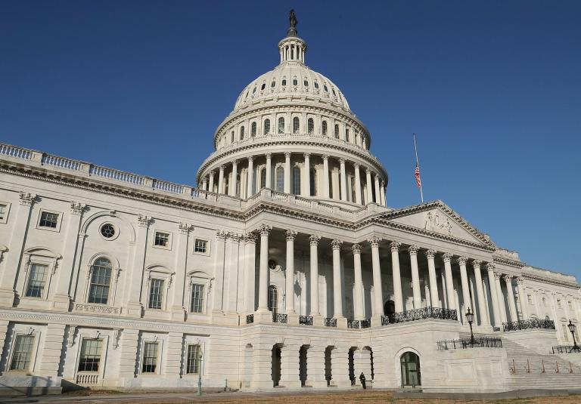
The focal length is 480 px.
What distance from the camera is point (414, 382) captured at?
34.5 m

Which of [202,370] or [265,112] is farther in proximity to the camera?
[265,112]

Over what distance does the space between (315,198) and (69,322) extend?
31034mm

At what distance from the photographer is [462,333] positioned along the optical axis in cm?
3903

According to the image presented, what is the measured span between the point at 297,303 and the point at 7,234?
23552 mm

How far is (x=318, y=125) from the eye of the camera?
6525 centimetres

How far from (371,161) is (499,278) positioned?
22.0m

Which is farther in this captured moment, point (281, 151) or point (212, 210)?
point (281, 151)

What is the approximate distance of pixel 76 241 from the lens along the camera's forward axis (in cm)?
3450

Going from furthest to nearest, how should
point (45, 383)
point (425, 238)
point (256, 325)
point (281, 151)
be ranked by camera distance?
1. point (281, 151)
2. point (425, 238)
3. point (256, 325)
4. point (45, 383)

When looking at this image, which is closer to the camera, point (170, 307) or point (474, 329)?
point (170, 307)

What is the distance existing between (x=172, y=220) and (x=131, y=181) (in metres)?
4.59

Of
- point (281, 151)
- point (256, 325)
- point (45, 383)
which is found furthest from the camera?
point (281, 151)

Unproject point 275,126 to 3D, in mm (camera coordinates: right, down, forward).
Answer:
(-2006, -10286, 64812)

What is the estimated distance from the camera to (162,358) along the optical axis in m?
34.8

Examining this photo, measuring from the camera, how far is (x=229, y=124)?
227ft

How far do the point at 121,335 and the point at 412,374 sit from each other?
2138cm

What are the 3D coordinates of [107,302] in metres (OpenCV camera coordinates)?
(-13.30, 7.30, 34.56)

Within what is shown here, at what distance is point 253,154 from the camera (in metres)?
61.1

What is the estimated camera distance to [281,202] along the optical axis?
136 feet

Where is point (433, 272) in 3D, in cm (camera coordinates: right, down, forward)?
(1366, 670, 4541)

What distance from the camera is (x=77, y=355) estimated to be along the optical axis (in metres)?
31.9

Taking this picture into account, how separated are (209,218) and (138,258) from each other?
23.1 ft
